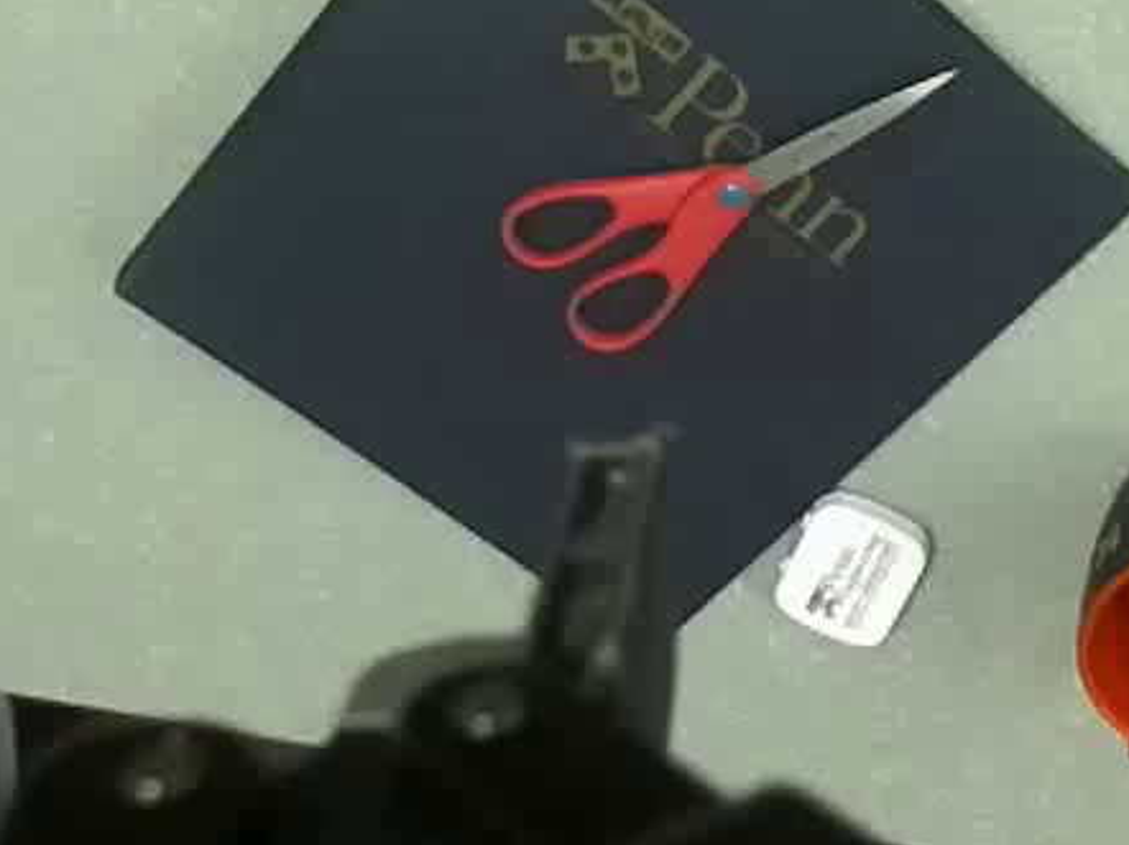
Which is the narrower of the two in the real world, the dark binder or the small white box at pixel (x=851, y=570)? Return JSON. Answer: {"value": "small white box"}
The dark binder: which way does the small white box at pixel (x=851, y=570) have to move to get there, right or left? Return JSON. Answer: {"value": "left"}
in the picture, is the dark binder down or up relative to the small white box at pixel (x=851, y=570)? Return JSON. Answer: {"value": "up"}
